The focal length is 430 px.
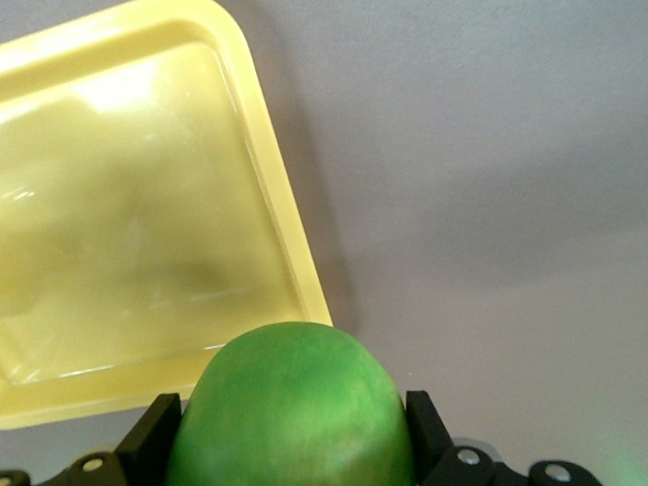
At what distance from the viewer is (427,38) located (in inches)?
9.75

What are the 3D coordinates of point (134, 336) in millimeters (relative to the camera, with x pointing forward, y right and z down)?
(346, -155, 76)

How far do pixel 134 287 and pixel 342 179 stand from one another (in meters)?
0.180

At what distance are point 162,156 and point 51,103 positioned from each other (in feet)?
0.246

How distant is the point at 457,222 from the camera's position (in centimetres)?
29.5

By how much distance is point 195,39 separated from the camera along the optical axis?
0.799 feet

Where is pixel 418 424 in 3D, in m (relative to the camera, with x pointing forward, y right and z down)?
(0.127, 0.028, 0.054)

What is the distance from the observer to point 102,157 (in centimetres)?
28.2

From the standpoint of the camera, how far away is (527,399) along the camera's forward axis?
0.359m

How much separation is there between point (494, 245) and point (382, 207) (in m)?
0.085

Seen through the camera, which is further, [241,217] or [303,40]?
[241,217]

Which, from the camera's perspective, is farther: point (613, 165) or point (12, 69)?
point (613, 165)

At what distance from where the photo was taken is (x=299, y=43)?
252 mm

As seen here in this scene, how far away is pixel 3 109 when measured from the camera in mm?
272

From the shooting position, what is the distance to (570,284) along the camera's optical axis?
1.021 ft

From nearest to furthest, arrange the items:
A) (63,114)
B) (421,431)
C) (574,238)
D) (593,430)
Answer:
1. (421,431)
2. (63,114)
3. (574,238)
4. (593,430)

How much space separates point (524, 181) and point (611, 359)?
0.573ft

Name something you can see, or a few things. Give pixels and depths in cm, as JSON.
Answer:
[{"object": "apple", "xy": [286, 401], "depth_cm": 11.2}, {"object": "tray", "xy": [131, 235], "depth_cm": 30.6}]
